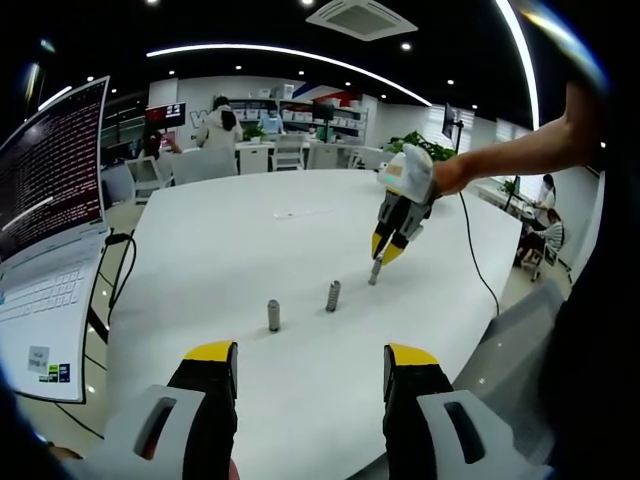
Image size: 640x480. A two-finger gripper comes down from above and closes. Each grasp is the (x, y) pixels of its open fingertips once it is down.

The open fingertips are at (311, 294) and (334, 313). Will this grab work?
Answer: No

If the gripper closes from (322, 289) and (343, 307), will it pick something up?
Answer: Yes

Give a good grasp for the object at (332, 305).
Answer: [[314, 293], [351, 301]]

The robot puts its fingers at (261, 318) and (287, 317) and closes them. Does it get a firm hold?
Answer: Yes

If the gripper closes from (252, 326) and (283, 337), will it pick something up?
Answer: No

